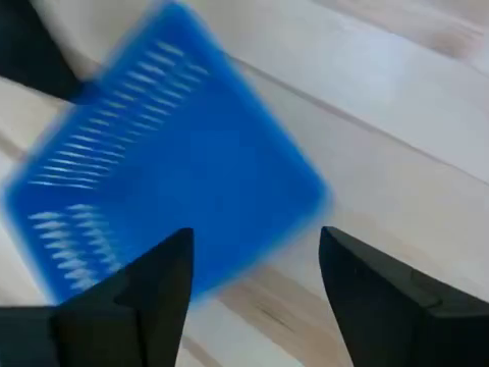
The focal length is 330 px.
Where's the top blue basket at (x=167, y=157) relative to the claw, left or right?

It's left for the top blue basket.

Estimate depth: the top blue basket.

Somewhere near 0.23 m.

